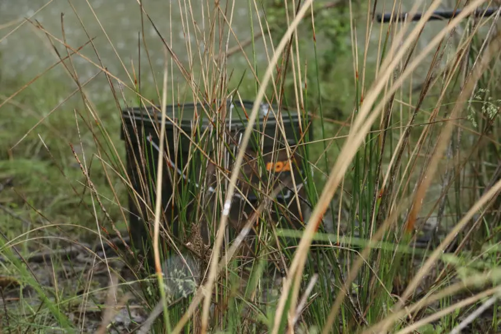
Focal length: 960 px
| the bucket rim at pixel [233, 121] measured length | 33cm |
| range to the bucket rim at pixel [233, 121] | 173cm |
